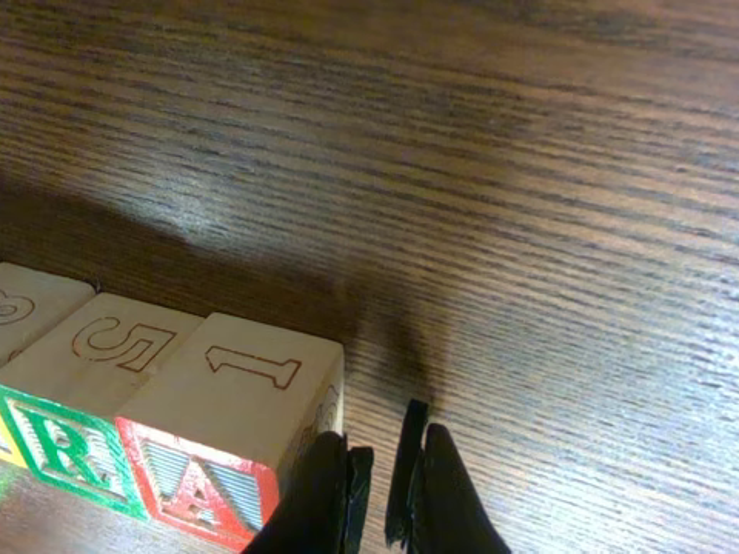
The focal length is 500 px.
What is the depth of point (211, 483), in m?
0.084
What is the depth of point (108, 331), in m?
0.102
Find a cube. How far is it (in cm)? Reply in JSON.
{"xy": [66, 383], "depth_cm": 9.1}
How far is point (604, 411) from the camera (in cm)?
8.6
